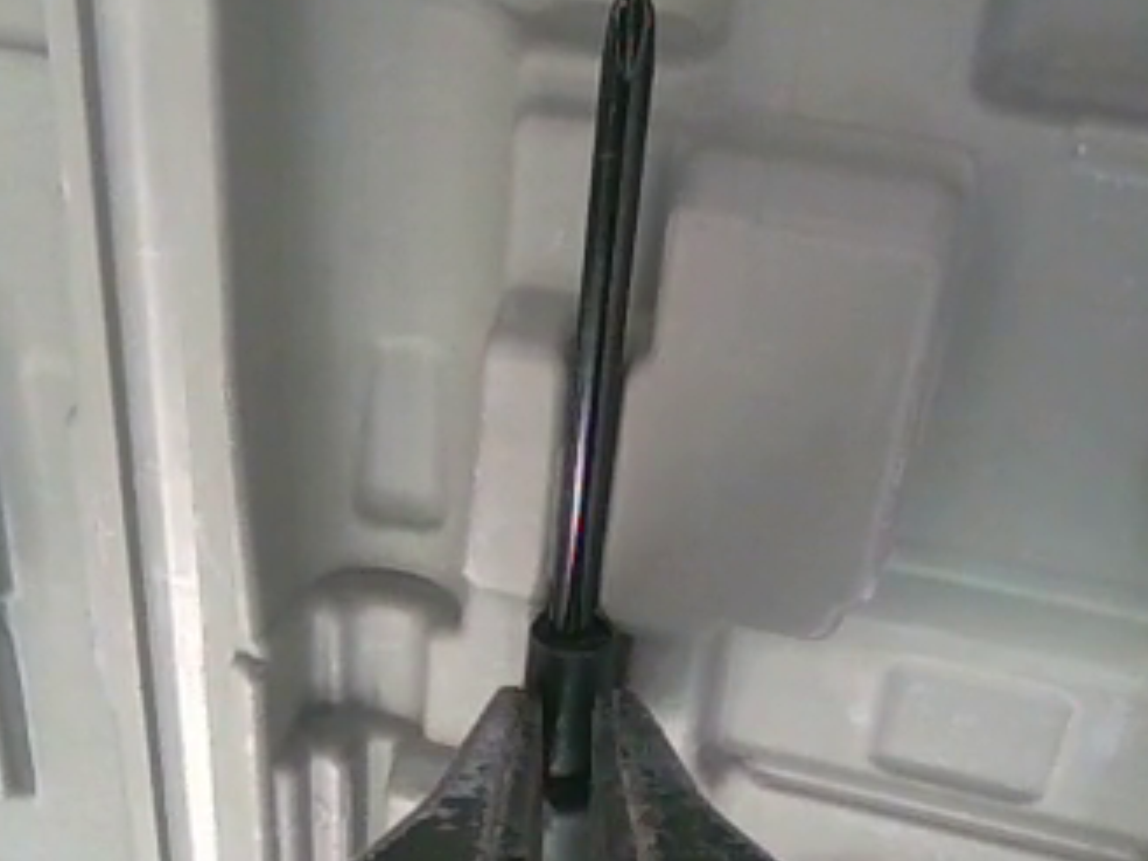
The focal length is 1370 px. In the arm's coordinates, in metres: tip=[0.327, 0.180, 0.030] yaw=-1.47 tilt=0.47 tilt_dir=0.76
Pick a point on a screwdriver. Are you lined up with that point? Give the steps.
Screwdriver: at (575, 663)
Where the gripper would land: (564, 713)
Offset right in the picture ~ 0.002 m
Offset up in the picture ~ 0.009 m
Picture right, in the arm's axes = (cos(yaw), sin(yaw)) = (cos(-1.47), sin(-1.47)) = (0.101, -0.995)
Picture up, in the arm's axes = (-sin(yaw), cos(yaw)) = (0.995, 0.101)
Move = offset right * picture right + offset up * picture up = 0.002 * (0.101, -0.995) + 0.009 * (0.995, 0.101) = (0.009, -0.001) m
Goal = tip + move = (0.327, 0.180) + (0.009, -0.001) = (0.336, 0.179) m
Distance to move = sqrt(0.009**2 + (-0.001)**2) = 0.009 m
Lined up (within 0.02 m)? 0.009 < 0.02, so yes
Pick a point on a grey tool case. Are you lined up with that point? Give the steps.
Grey tool case: at (22, 141)
Where the gripper would land: (564, 713)
Offset right in the picture ~ -0.062 m
Offset up in the picture ~ 0.055 m
Picture right, in the arm's axes = (cos(yaw), sin(yaw)) = (cos(-1.47), sin(-1.47)) = (0.101, -0.995)
Picture up, in the arm's axes = (-sin(yaw), cos(yaw)) = (0.995, 0.101)
Move = offset right * picture right + offset up * picture up = -0.062 * (0.101, -0.995) + 0.055 * (0.995, 0.101) = (0.048, 0.067) m
Goal = tip + move = (0.327, 0.180) + (0.048, 0.067) = (0.375, 0.247) m
Distance to move = sqrt(0.048**2 + 0.067**2) = 0.082 m
Lined up (within 0.02 m)? 0.082 >= 0.02, so no
